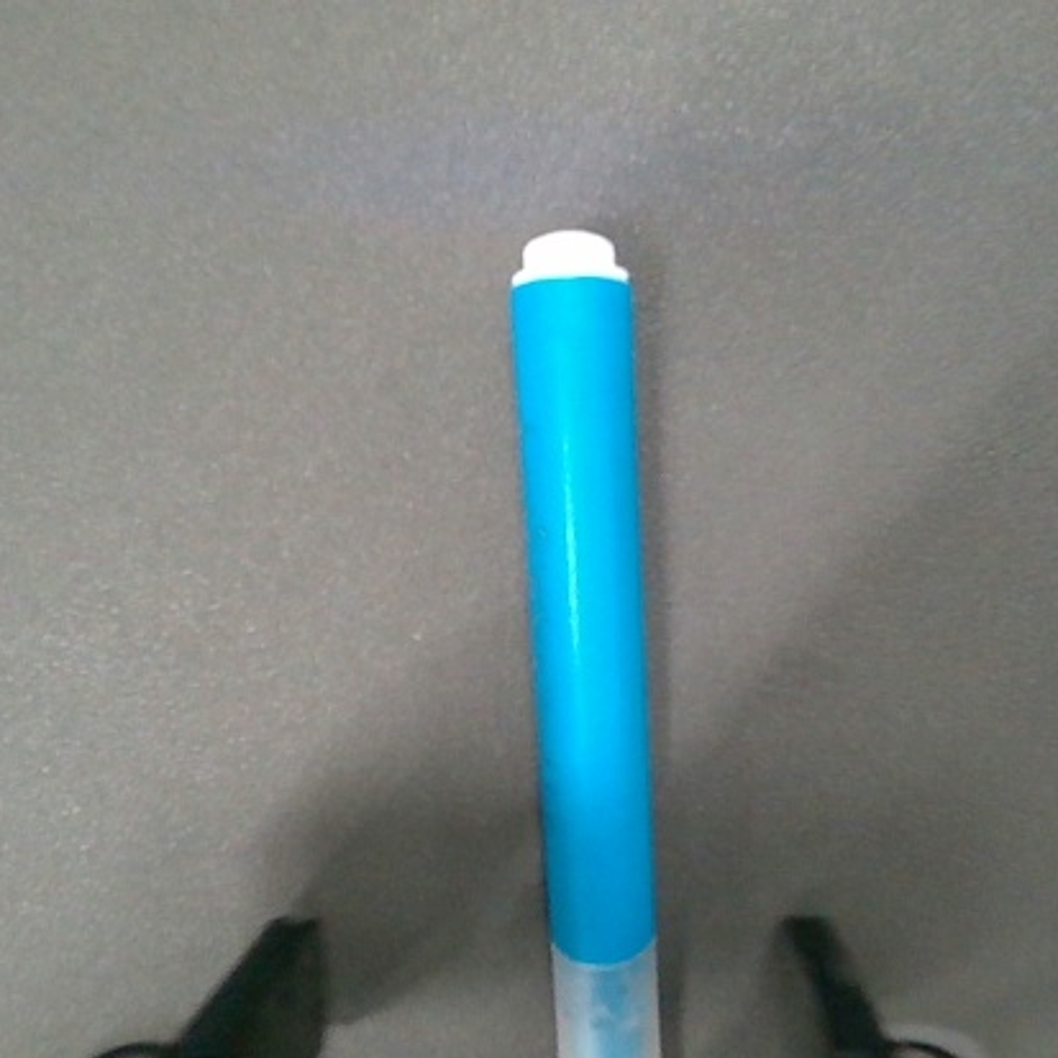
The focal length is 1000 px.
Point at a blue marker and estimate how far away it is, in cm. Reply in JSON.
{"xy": [569, 301], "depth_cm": 12.2}
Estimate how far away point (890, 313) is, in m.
0.136
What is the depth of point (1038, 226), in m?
0.134
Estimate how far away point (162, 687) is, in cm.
14.5
